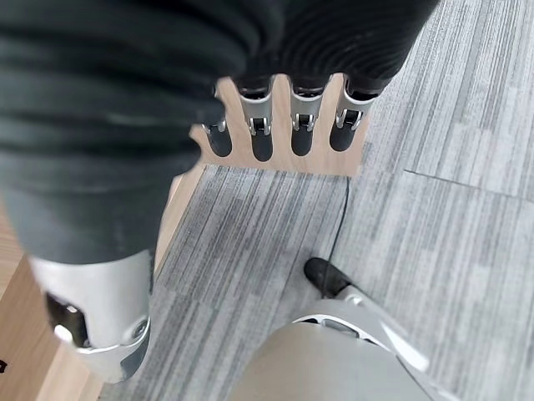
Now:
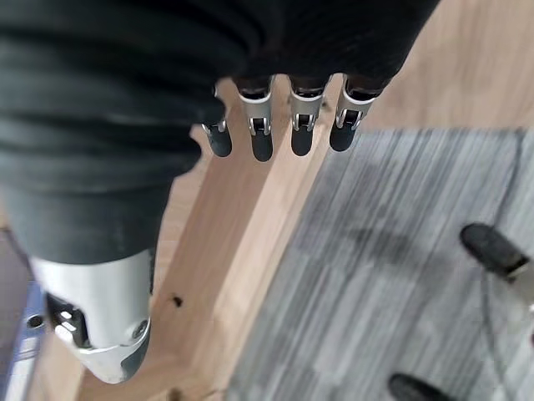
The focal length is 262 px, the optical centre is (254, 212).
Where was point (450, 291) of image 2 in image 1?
[300, 316]
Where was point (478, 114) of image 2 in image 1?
[314, 161]
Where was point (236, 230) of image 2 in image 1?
hidden
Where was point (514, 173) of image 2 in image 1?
[343, 211]
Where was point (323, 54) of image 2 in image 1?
on the gripper
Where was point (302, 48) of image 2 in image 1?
on the gripper
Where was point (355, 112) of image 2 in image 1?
on the gripper
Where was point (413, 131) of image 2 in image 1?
[272, 172]
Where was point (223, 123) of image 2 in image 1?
on the gripper
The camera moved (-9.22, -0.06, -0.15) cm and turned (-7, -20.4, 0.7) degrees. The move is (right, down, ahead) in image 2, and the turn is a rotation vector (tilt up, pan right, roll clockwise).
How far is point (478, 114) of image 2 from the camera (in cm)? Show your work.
Match in image 1: (314, 161)
Lens distortion: small
With the camera's turn undone = (314, 161) rotated by (7, 20.4, -0.7) degrees = (430, 113)
Parallax in x = 430 - 478 = -48 px
Pixels from centre = 430 - 254 = 176 px
Depth = (focal length * move right - pixels from centre * move ahead) / parallax = (262 * (-9.22) - 176 * (-0.15)) / (-48) = (-2415.64 - (-26.4)) / (-48) = -2389.24 / (-48) = 49.8 cm
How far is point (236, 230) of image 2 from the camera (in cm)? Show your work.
Match in image 1: hidden, so can't triangulate
Estimated depth: about 74.5 cm
